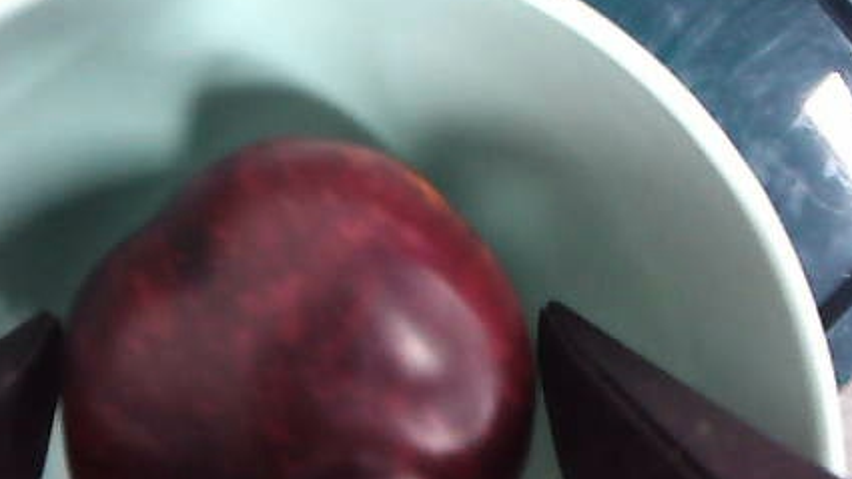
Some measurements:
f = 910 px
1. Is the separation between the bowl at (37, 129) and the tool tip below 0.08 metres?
yes
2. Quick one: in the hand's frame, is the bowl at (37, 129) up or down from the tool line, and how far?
up: 0.025 metres
